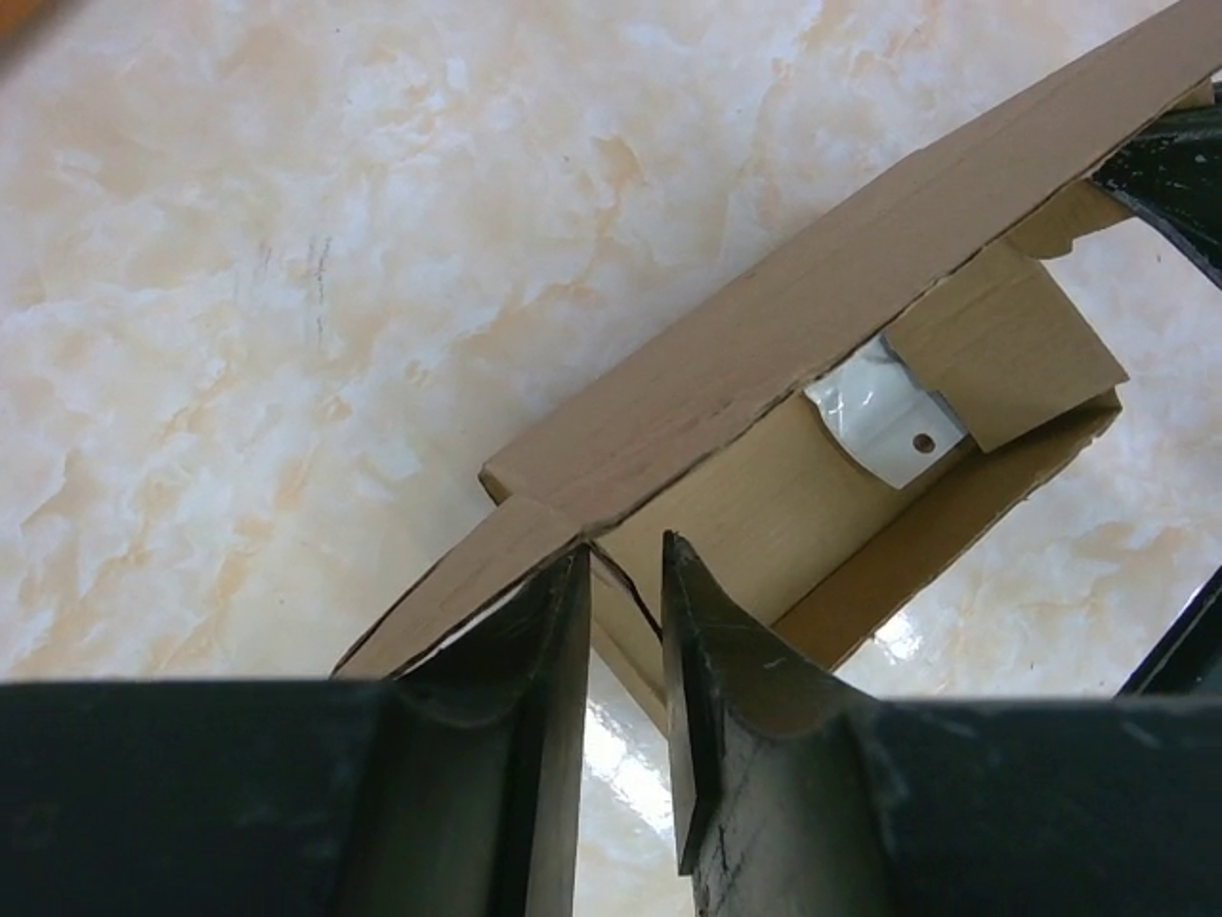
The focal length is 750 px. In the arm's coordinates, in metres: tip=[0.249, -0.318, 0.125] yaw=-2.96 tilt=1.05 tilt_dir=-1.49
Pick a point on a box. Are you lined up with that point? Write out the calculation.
Box: pixel (808, 568)
Going straight down, the gripper lands at: (573, 569)
Gap right in the image ≈ 0.083 m
Gap up in the image ≈ 0.000 m
Image right, in the arm's axes = (cos(yaw), sin(yaw)) = (cos(-2.96), sin(-2.96)) = (-0.984, -0.181)
Image up, in the arm's axes = (-sin(yaw), cos(yaw)) = (0.181, -0.984)
Move = gap right × image right + gap up × image up = 0.083 × (-0.984, -0.181) + 0.000 × (0.181, -0.984) = (-0.082, -0.015) m
Target = tip + move = (0.249, -0.318) + (-0.082, -0.015) = (0.167, -0.333) m
Length of the move = √((-0.082)² + (-0.015)²) = 0.083 m
Lined up (within 0.02 m)? 0.083 ≥ 0.02, so no
